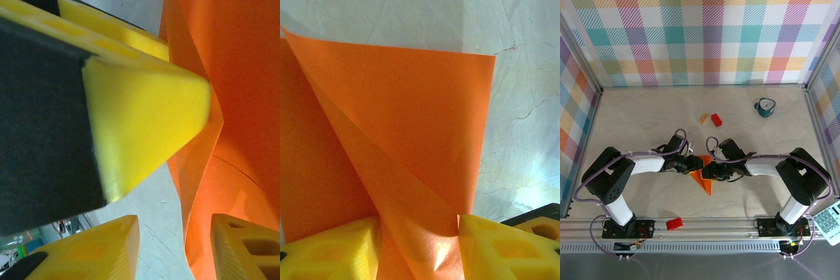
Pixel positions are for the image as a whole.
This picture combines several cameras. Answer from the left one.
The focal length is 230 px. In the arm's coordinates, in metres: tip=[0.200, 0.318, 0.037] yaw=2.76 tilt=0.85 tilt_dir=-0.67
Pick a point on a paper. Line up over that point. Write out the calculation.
Paper: pixel (266, 116)
Spot straight below the gripper: (215, 204)
Gap right in the picture ≈ 0.023 m
Gap up in the picture ≈ 0.045 m
Picture right, in the arm's axes = (cos(yaw), sin(yaw)) = (cos(2.76), sin(2.76)) = (-0.928, 0.372)
Picture up, in the arm's axes = (-sin(yaw), cos(yaw)) = (-0.372, -0.928)
Move = gap right · picture right + gap up · picture up = 0.023 · (-0.928, 0.372) + 0.045 · (-0.372, -0.928) = (-0.038, -0.033) m
Target = tip + move = (0.200, 0.318) + (-0.038, -0.033) = (0.162, 0.285) m
Length of the move = √((-0.038)² + (-0.033)²) = 0.050 m
Already lined up (within 0.02 m)? 0.050 ≥ 0.02, so no
